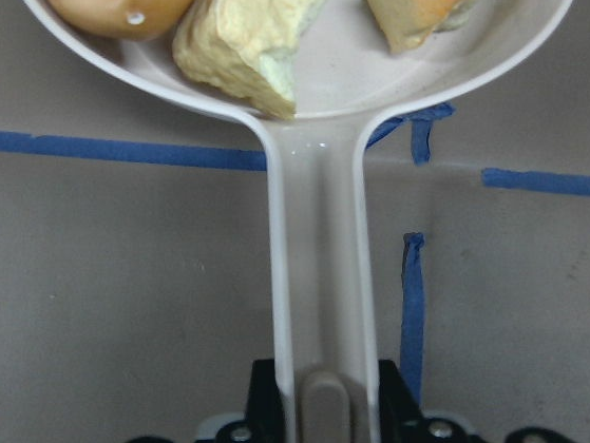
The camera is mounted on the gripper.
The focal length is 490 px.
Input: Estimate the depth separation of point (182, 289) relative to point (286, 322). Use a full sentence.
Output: From the camera, point (182, 289) is more distant than point (286, 322) by 3.3 in.
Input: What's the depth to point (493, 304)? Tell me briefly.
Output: Point (493, 304) sits 9.0 in from the camera.
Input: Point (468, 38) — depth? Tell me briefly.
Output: The range from the camera to point (468, 38) is 8.5 in.
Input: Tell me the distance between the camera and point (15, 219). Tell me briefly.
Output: Judging by eye, point (15, 219) is 8.9 in from the camera.
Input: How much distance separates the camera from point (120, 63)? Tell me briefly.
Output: Along the camera's viewing axis, point (120, 63) is 7.6 in out.
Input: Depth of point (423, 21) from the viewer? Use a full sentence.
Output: The distance from the camera to point (423, 21) comes out to 8.0 in.
